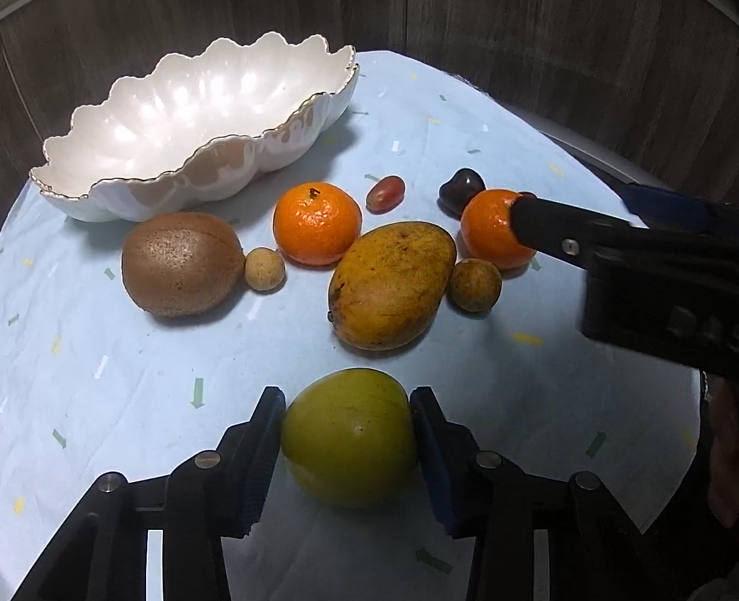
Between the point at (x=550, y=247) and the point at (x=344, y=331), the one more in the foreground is the point at (x=550, y=247).
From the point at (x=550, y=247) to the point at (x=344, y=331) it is 0.083m.
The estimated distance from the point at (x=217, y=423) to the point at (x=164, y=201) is 0.123m.
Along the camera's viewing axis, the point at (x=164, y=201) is 0.161m out.
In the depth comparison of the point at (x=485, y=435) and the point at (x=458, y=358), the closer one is the point at (x=485, y=435).
